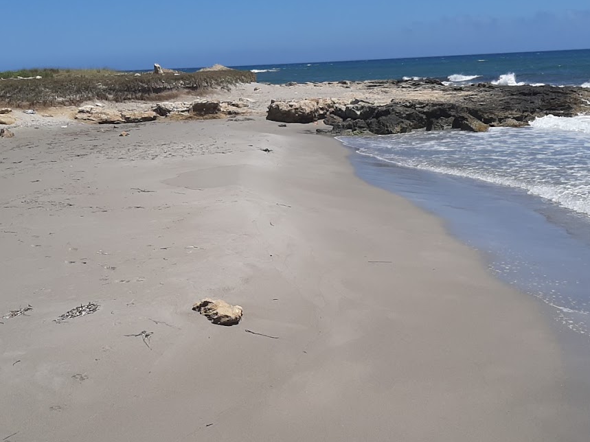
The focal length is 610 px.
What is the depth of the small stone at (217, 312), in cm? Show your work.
Edge pixels: (193, 304), (241, 319)
Actual size ≈ 33.7 cm
Size in the image = sqrt((241 - 193)^2 + (319 - 304)^2) = 50 px
Depth = focal length * actual size / size in the image = 610 * 33.7 / 50 = 411.1 cm
